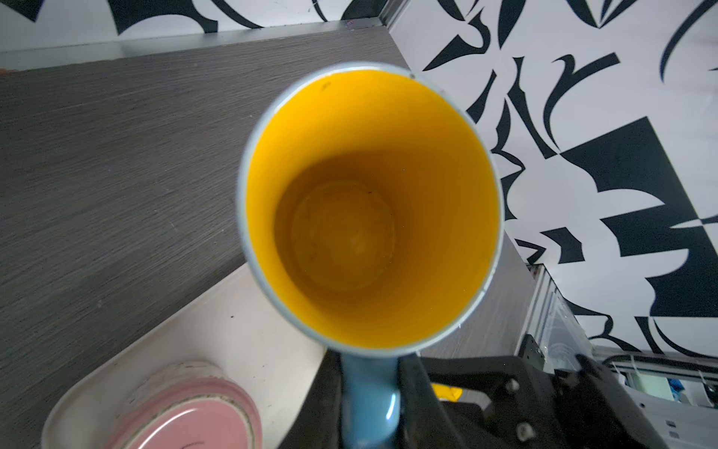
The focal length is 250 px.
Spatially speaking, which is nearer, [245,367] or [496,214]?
[496,214]

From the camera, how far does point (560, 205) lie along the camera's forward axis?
1.938 ft

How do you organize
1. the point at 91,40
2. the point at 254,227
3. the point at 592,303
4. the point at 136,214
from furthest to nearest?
the point at 592,303 → the point at 91,40 → the point at 136,214 → the point at 254,227

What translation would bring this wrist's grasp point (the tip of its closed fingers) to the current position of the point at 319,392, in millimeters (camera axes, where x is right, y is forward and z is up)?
(-13, -25, 5)

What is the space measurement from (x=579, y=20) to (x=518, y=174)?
0.29m

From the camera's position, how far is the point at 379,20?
23.68 inches

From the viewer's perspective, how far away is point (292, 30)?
0.45m

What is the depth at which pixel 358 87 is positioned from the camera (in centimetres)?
7.9

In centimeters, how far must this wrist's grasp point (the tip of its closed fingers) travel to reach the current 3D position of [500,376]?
8.6

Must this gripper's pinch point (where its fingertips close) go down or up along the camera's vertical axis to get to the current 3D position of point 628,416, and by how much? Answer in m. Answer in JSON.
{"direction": "down", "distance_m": 0.029}

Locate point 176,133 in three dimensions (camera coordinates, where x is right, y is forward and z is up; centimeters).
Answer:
(-22.3, 29.1, 8.9)

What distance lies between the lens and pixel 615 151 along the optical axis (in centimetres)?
48.5

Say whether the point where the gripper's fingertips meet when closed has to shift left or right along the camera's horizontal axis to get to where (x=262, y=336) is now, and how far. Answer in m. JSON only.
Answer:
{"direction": "left", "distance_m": 0.118}

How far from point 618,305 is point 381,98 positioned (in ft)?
2.77

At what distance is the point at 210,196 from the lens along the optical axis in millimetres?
292

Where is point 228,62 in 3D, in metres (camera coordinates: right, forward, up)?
(-0.196, 0.351, 0.199)

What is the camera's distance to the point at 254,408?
0.556 ft

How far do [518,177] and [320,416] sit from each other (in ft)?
2.26

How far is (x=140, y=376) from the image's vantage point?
0.22 metres

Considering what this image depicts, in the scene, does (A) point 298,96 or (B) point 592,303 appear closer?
(A) point 298,96

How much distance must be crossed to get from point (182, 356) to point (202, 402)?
120mm

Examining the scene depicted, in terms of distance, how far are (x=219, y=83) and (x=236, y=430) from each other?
1.182ft

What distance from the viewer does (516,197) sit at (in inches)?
25.44

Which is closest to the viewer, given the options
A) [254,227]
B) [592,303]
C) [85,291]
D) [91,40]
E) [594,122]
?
[254,227]

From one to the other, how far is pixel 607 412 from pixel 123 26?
52.0cm

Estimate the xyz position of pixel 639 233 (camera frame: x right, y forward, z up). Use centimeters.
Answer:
(56.3, 52.0, -3.7)

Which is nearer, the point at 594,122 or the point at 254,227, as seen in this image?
the point at 254,227
